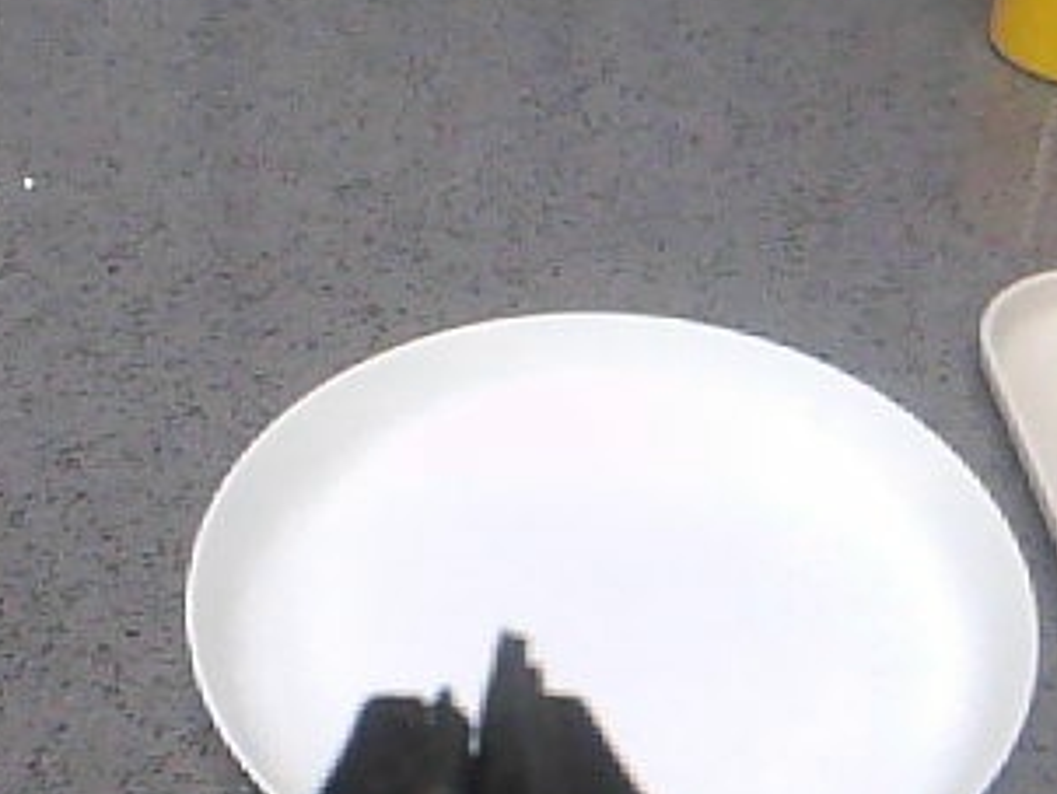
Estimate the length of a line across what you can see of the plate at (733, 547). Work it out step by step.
Real size ~ 18.5 cm
Opposite edges: (212, 500), (1029, 695)
Size in pixels = sqrt((1029 - 212)**2 + (695 - 500)**2) = 840 px
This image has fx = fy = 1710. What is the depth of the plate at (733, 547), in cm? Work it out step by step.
Distance = focal length * real size / size in pixels = 1710 * 18.5 / 840 = 37.7 cm
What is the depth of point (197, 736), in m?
0.37
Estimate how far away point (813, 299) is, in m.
0.49
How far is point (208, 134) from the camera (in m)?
0.56
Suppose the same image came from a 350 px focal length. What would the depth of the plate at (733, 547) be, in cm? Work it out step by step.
Distance = focal length * real size / size in pixels = 350 * 18.5 / 840 = 7.7 cm
